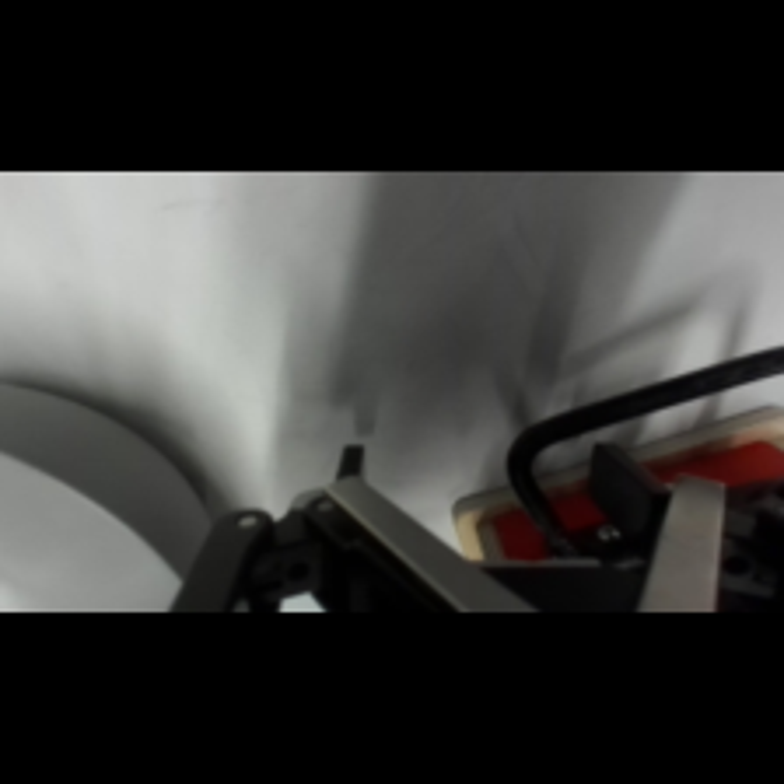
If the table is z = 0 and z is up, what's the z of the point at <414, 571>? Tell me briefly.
The point at <414, 571> is 10.0 centimetres above the table.
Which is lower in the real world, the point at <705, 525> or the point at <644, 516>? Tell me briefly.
The one that's lower is the point at <644, 516>.
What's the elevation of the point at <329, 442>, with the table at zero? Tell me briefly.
Relative to the table, the height of the point at <329, 442> is 0.0 centimetres.
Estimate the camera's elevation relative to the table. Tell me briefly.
The camera is 16.0 centimetres above the table.
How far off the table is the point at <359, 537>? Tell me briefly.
Relative to the table, the height of the point at <359, 537> is 8.4 centimetres.
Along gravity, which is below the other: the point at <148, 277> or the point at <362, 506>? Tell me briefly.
The one that's lower is the point at <148, 277>.
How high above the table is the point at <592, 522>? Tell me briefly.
The point at <592, 522> is 2.6 centimetres above the table.
